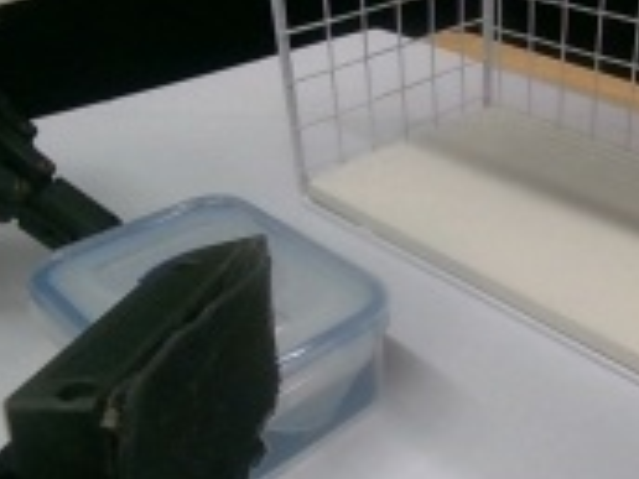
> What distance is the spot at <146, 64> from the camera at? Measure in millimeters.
812 millimeters
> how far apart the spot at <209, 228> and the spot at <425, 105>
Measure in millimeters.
261 millimeters
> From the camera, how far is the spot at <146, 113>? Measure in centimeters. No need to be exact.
60 centimeters
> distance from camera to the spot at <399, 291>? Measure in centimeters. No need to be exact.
38 centimeters
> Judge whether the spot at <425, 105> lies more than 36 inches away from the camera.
no
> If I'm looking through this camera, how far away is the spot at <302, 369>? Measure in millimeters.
272 millimeters
